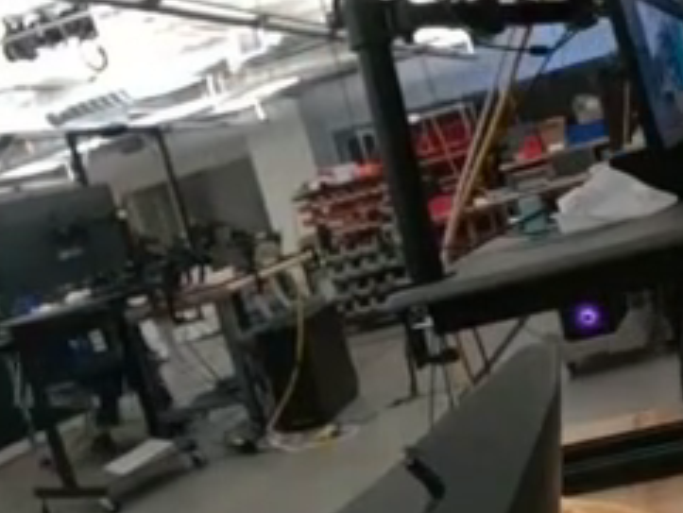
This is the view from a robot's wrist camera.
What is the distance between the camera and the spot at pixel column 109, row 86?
The estimated depth of the spot at pixel column 109, row 86 from the camera is 5656 millimeters.

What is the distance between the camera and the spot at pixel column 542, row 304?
The estimated depth of the spot at pixel column 542, row 304 from the camera is 1130 millimeters.

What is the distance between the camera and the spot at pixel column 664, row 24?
The estimated depth of the spot at pixel column 664, row 24 from the camera is 1221 millimeters.

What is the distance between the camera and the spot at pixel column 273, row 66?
The estimated depth of the spot at pixel column 273, row 66 from the camera is 5575 millimeters.

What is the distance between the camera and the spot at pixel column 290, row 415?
The estimated depth of the spot at pixel column 290, row 415 from the camera is 4606 millimeters.

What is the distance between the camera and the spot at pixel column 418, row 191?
The estimated depth of the spot at pixel column 418, row 191 from the camera is 1184 millimeters.

